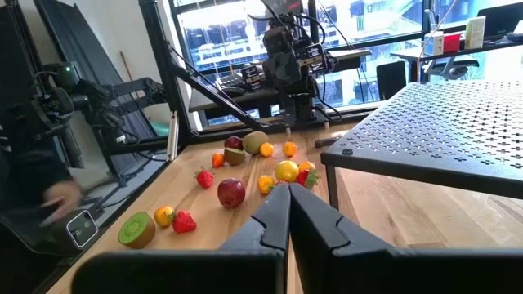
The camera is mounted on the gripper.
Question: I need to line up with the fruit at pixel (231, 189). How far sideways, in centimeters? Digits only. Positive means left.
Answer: +6.9

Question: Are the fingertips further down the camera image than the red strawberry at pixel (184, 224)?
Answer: no

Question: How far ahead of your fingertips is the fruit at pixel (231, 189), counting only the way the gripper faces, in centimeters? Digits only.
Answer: 28.1

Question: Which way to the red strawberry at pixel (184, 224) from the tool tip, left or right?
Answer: left

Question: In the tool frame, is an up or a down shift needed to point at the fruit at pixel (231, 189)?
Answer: down

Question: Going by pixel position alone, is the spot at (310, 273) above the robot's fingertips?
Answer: no

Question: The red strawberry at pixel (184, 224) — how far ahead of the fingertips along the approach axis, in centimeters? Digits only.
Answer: 23.3

